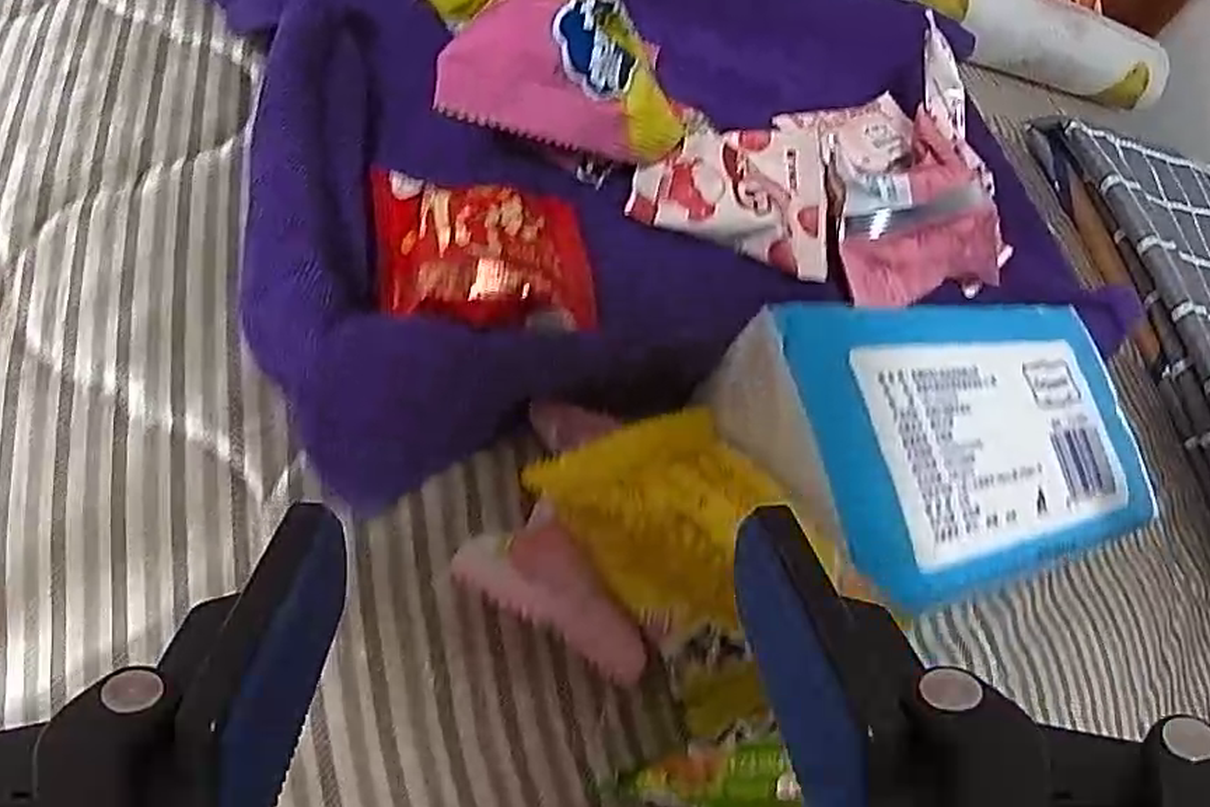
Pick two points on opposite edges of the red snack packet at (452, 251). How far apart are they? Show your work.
Physical span ≈ 6.6 cm
Edge pixels: (377, 241), (590, 270)
Span in the image = √((590 - 377)² + (270 - 241)²) = 215 px
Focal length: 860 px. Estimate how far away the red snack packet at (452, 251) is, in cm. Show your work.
Depth = focal length · physical span / span in the image = 860 · 6.6 / 215 = 26.4 cm
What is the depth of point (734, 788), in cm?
16.8
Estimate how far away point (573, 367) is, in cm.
22.4
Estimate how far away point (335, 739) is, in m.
0.183
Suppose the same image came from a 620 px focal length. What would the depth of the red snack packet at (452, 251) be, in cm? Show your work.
Depth = focal length · physical span / span in the image = 620 · 6.6 / 215 = 19.0 cm
